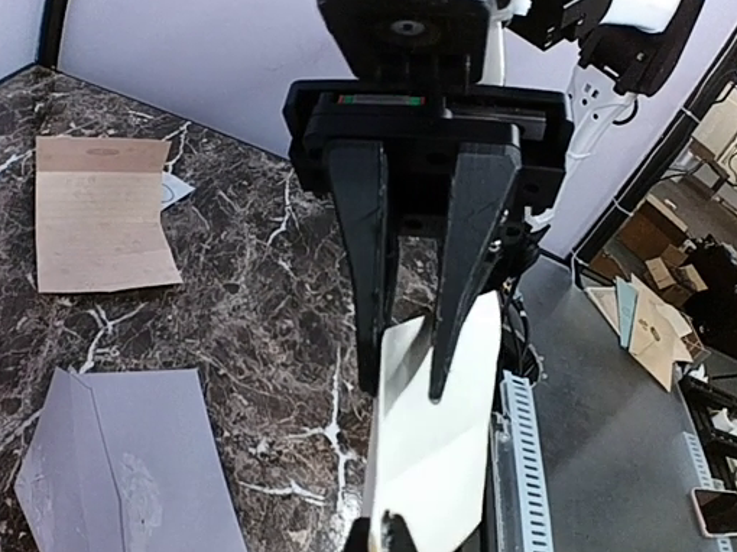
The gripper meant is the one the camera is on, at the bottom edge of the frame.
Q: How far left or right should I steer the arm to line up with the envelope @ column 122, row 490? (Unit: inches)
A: 7.0 inches to the left
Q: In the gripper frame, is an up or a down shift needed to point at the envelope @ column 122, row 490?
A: down
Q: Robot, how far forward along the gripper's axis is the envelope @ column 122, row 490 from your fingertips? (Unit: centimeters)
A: about 14.8 centimeters
